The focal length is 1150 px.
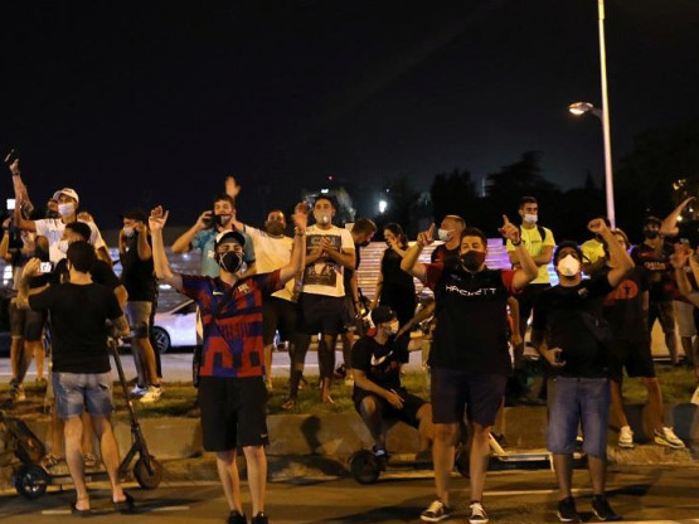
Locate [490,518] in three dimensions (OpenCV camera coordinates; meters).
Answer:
(1.08, 1.96, 8.83)

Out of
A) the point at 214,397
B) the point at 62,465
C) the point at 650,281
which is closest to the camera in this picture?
the point at 214,397

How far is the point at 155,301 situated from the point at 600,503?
5.97 meters

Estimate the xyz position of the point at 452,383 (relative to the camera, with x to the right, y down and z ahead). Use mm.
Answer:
(773, 912, 8655)

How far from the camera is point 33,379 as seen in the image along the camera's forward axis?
50.9 feet

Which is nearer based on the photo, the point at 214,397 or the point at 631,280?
the point at 214,397

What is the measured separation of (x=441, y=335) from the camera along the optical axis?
342 inches

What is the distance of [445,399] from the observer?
8.64 meters

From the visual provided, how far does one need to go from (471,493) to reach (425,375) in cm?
638

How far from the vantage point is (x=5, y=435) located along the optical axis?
10635mm

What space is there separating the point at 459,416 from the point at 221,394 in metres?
1.84

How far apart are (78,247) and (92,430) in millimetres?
1552

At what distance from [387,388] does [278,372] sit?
6.99 metres

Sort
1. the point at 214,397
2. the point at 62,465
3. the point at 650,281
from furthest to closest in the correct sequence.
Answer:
the point at 650,281 > the point at 62,465 > the point at 214,397

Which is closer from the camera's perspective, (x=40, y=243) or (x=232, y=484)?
(x=232, y=484)

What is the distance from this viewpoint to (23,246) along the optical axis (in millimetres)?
12664

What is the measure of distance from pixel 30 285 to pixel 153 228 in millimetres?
2798

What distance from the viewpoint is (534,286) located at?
42.8 ft

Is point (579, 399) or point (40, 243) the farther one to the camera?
point (40, 243)

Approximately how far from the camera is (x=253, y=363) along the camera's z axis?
8258 millimetres

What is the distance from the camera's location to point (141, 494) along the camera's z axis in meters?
9.89

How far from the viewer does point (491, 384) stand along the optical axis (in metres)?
8.58

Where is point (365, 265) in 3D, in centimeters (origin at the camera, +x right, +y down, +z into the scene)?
(38, 7, 2700)
